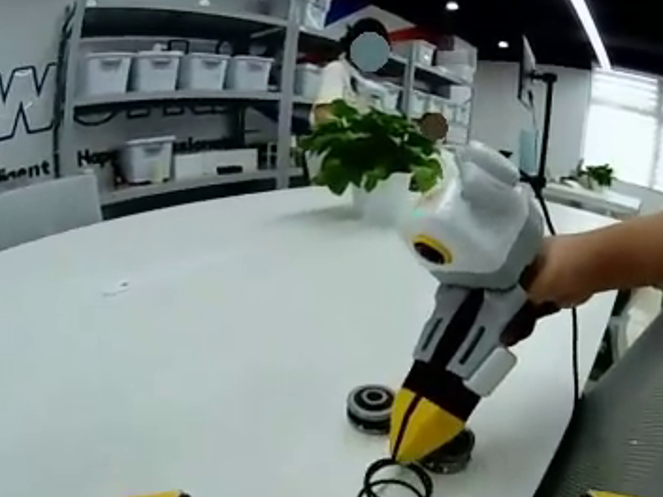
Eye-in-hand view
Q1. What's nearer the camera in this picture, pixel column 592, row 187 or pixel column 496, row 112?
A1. Pixel column 592, row 187.

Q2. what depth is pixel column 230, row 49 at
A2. Roughly 9.2ft.

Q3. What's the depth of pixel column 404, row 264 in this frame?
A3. Roughly 2.2ft.

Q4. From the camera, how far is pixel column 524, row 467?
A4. Roughly 0.7ft.

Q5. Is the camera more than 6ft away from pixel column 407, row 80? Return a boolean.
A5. True

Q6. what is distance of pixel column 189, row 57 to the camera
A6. Roughly 6.8ft.

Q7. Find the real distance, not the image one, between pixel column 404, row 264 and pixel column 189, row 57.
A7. Roughly 6.9ft.

